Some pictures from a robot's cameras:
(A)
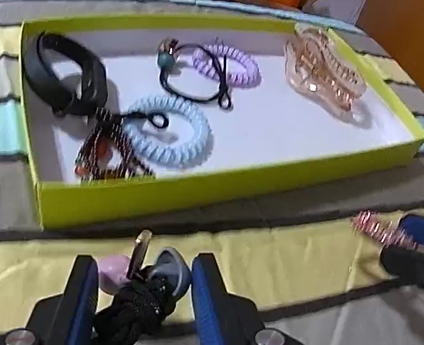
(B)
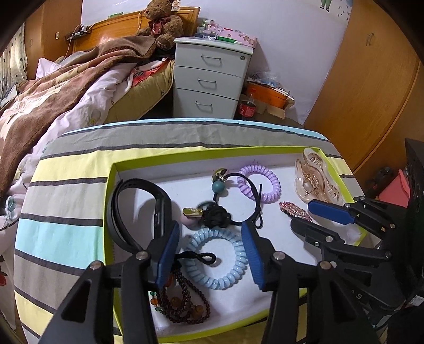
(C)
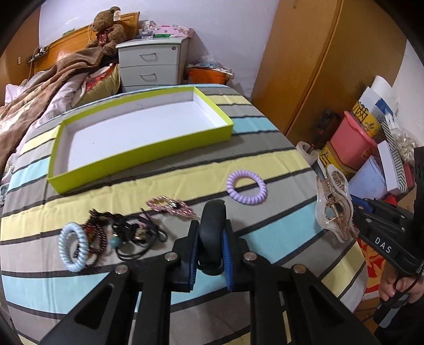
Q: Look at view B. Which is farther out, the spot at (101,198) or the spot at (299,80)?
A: The spot at (299,80).
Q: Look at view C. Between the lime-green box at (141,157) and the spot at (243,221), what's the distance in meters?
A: 0.147 m.
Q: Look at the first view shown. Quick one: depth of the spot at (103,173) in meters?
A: 0.193 m.
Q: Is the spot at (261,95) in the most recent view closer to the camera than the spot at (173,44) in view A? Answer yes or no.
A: No.
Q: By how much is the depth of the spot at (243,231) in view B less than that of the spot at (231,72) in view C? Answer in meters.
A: 1.048 m.
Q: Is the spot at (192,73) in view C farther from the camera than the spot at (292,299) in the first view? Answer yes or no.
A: Yes.
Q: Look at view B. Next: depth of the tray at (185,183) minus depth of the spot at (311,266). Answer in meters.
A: 0.102 m.
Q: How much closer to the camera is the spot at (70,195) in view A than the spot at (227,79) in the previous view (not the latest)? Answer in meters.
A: 0.567 m.
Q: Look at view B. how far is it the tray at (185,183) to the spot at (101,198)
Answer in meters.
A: 0.094 m.
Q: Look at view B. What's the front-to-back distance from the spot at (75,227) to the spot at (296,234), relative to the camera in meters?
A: 0.034 m.
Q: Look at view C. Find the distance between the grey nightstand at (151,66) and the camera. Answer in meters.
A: 0.746 m.
